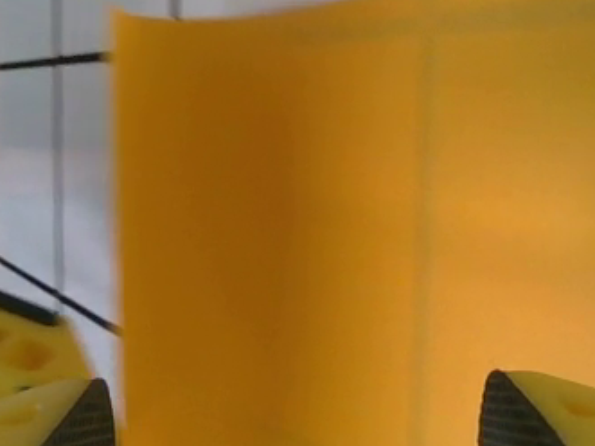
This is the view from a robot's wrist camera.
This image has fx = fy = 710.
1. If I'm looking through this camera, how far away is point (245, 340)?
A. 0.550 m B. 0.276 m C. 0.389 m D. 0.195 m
D. 0.195 m
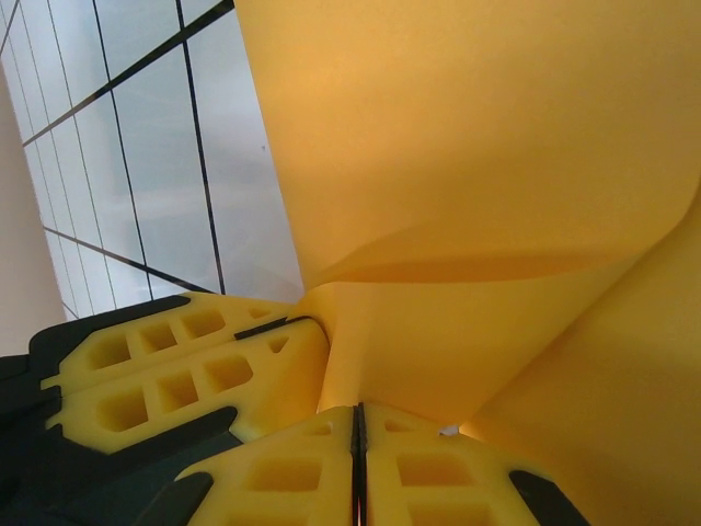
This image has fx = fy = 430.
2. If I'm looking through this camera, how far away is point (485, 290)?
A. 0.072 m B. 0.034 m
A. 0.072 m
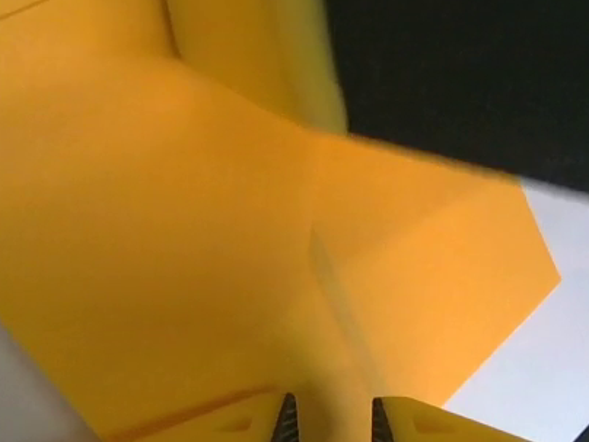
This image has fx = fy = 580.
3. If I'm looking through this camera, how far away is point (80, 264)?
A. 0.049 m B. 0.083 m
B. 0.083 m
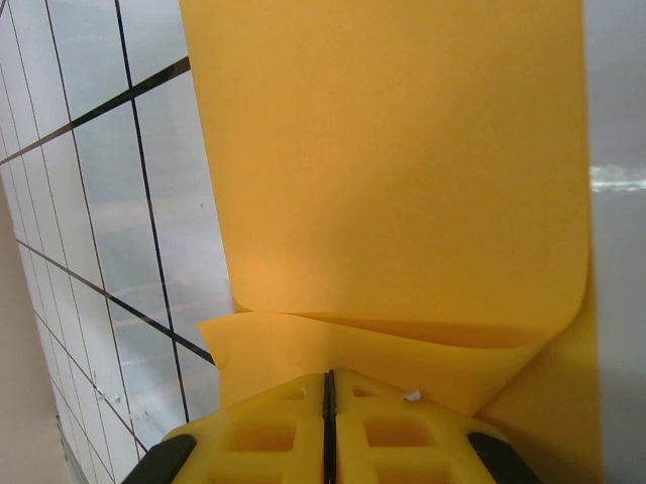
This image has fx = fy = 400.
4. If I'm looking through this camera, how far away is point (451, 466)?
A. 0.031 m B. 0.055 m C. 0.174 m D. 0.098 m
B. 0.055 m
